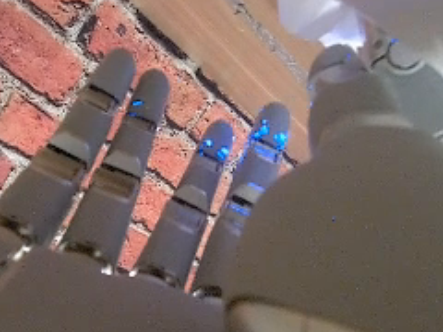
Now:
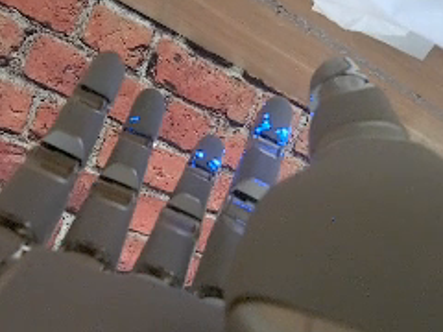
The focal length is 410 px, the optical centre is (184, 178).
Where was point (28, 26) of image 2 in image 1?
out of view
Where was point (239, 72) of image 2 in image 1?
[192, 68]
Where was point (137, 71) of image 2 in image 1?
[67, 31]
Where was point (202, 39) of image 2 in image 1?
[154, 16]
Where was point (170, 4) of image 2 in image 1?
out of view
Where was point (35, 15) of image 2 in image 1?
out of view
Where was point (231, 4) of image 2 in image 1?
out of view
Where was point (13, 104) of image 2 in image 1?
out of view
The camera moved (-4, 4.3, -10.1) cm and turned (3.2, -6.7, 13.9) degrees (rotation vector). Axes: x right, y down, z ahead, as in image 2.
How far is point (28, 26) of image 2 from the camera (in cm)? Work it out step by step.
In image 1: out of view, so can't triangulate
Depth by eye ~ 51.7 cm
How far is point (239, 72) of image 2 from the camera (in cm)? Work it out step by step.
In image 1: (192, 68)
Lens distortion: small, but non-square pixels can throw off triangulation
Depth by eye ~ 63.6 cm
